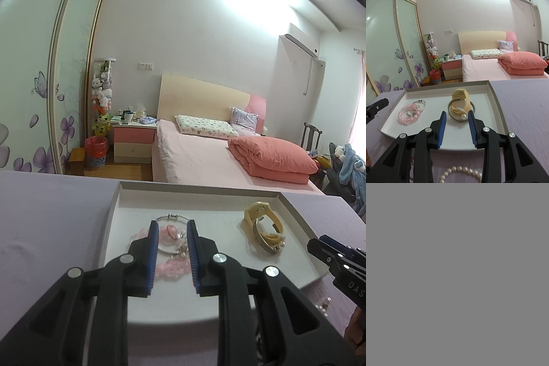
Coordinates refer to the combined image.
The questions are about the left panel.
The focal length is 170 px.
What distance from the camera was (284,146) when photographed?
121.4 cm

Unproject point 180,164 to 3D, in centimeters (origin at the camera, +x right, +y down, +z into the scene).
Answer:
(-1.7, -12.1, 112.8)

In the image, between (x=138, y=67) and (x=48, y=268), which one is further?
(x=138, y=67)

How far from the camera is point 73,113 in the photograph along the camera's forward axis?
141.8cm

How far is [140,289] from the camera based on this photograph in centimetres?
6.1

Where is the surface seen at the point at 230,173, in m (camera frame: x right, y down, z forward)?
(0.322, -0.066, 1.151)

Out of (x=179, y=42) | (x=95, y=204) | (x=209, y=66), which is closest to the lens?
(x=95, y=204)

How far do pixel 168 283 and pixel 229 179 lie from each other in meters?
0.967

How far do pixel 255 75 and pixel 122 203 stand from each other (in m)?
2.490

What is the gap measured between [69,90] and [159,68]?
105.3 centimetres

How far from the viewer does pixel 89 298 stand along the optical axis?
0.056 m

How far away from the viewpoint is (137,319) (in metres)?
0.126

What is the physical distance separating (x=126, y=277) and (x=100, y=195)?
240 mm

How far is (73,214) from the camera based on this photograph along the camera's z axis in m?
0.222

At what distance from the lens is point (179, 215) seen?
26.1cm

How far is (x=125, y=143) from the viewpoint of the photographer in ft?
5.799

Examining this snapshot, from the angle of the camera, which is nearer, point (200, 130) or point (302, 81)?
point (200, 130)
